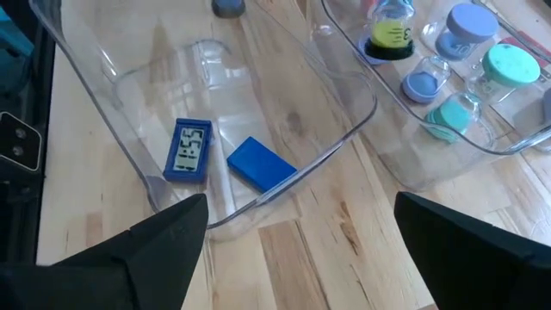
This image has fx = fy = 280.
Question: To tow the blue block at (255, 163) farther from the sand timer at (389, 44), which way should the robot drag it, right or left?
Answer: left

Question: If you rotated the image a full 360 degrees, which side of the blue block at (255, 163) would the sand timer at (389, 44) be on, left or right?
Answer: right

